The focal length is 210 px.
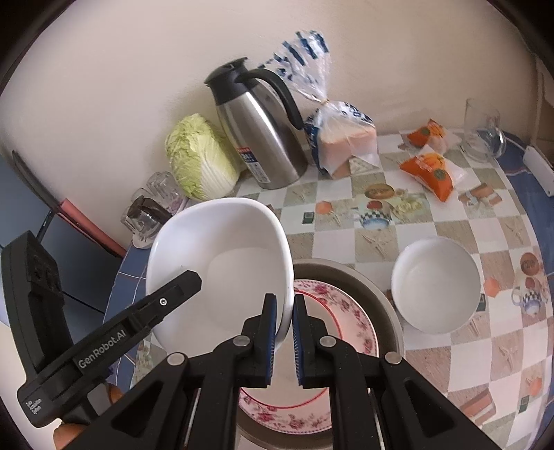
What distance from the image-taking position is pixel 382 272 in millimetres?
268

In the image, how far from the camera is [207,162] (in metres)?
0.401

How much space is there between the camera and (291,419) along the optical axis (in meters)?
0.175

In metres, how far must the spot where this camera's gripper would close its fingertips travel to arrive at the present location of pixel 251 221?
0.058

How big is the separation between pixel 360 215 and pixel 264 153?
210 mm

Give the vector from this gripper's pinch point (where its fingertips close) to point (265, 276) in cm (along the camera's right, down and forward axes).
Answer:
(-1.3, -1.2, 2.8)

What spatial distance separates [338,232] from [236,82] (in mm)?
306

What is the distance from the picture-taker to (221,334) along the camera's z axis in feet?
0.502

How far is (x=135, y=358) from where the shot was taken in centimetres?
35.9

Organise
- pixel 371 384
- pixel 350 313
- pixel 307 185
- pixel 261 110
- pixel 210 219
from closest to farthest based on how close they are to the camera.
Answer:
1. pixel 371 384
2. pixel 210 219
3. pixel 350 313
4. pixel 261 110
5. pixel 307 185

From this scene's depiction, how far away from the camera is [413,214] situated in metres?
0.288

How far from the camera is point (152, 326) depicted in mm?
101

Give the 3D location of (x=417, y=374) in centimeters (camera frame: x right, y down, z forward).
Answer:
(4.7, 4.5, 5.2)

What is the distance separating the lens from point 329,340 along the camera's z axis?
0.077 m

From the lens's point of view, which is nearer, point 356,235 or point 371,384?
point 371,384

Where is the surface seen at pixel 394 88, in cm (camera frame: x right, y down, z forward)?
(24.3, -33.5, 31.7)

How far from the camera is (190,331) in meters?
0.147

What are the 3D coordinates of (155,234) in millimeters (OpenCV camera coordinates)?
(-373, -27, 551)

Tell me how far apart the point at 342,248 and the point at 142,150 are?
691mm

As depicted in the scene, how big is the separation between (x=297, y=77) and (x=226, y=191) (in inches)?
11.90

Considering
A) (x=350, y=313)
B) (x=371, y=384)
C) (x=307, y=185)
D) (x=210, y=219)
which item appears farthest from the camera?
(x=307, y=185)

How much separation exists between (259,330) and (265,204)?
14.56 inches

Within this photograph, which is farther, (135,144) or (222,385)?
(135,144)

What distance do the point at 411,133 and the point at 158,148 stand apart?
27.62 inches

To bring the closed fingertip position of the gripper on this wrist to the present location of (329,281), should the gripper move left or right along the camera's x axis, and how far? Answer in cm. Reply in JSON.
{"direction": "right", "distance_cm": 5.3}

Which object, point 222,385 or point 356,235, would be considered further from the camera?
point 356,235

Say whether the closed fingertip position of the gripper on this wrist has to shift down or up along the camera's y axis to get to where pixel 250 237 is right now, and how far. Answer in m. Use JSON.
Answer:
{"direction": "up", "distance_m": 0.041}
